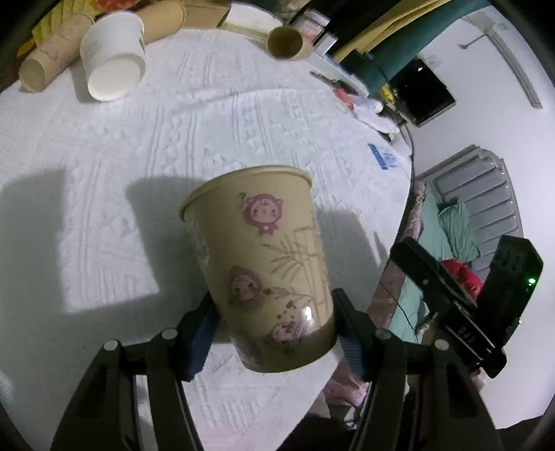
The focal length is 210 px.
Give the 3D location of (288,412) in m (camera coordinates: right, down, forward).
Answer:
(0.010, 0.131, 0.120)

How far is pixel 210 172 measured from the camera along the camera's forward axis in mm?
152

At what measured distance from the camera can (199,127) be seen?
0.16 meters

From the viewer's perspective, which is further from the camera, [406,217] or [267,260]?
[406,217]

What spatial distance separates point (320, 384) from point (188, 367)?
0.426 feet

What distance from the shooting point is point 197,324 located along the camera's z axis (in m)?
0.08

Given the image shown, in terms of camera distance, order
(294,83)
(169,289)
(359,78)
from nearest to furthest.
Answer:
(169,289)
(294,83)
(359,78)

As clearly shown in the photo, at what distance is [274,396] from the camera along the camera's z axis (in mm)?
120

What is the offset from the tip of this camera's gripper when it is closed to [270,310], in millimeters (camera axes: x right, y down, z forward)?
(-1, -6, -51)

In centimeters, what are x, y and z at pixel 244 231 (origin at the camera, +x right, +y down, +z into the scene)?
(-1.1, -0.2, 8.0)

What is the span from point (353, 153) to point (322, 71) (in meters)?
0.28

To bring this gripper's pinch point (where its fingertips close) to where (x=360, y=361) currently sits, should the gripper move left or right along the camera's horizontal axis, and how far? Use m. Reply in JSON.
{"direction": "right", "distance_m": 0.032}

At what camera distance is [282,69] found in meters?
0.28

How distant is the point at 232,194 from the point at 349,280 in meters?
0.16

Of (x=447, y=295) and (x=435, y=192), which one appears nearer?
(x=447, y=295)

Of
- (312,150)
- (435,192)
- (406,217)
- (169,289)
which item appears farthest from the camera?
(435,192)

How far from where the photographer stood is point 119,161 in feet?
0.38

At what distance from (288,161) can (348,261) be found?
0.378 feet

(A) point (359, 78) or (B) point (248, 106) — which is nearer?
(B) point (248, 106)

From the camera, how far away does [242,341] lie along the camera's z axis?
8.4 cm

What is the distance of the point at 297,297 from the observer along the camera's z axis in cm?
8.2

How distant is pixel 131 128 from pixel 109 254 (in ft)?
0.33

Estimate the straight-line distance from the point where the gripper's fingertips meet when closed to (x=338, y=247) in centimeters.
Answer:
9.5

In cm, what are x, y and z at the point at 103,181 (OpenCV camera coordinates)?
(-11.5, -3.7, 10.5)

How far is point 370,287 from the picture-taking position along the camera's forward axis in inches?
8.26

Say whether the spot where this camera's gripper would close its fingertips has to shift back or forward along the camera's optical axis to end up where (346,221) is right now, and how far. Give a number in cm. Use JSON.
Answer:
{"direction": "forward", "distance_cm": 8.9}

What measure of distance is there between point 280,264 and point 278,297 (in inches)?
0.50
